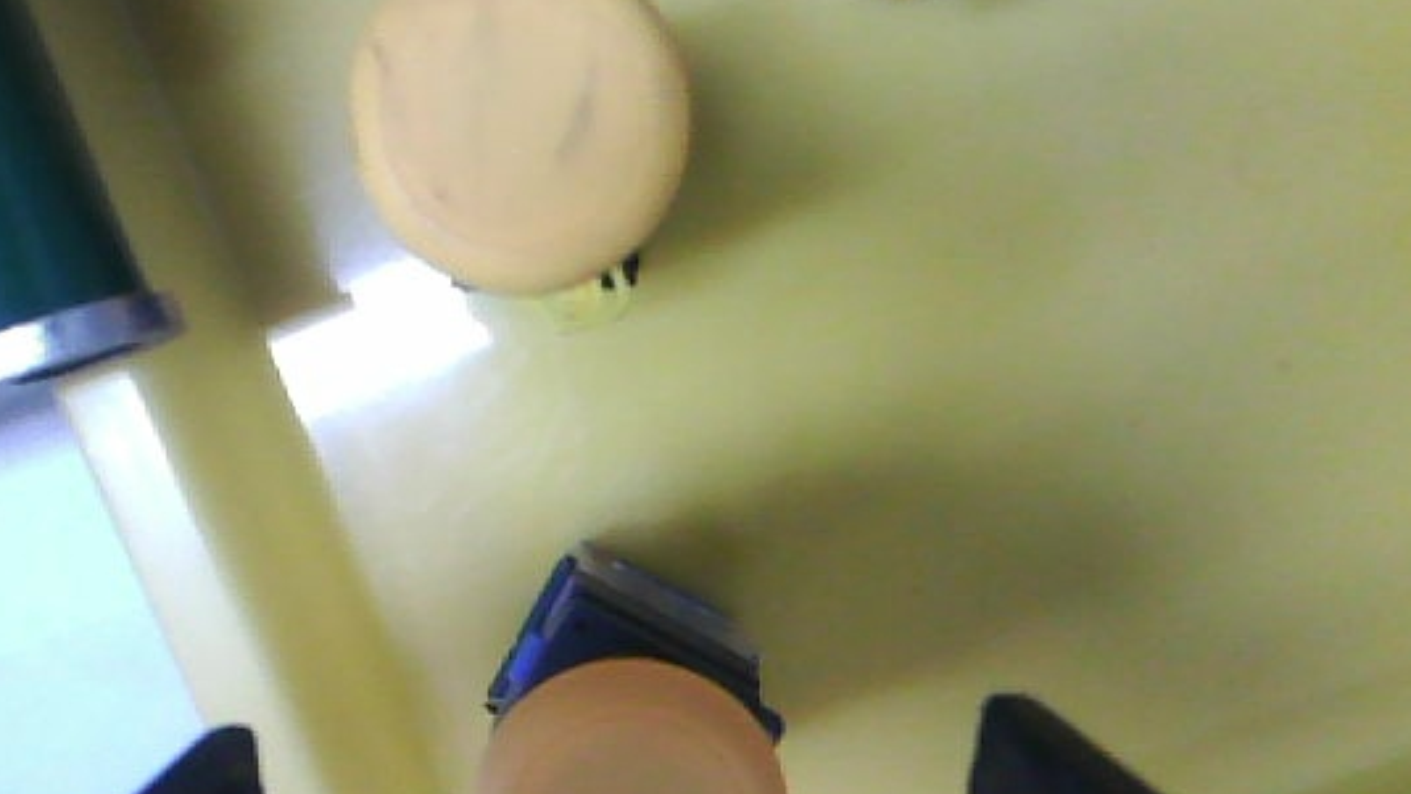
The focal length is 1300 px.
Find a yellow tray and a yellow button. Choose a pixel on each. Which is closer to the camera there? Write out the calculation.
Yellow tray: at (1029, 365), depth ≈ 22.3 cm
Yellow button: at (520, 80), depth ≈ 14.4 cm
Comparison: 14.4 < 22.3
Closer: yellow button
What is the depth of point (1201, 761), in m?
0.23
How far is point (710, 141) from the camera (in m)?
0.22
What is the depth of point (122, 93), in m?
0.20
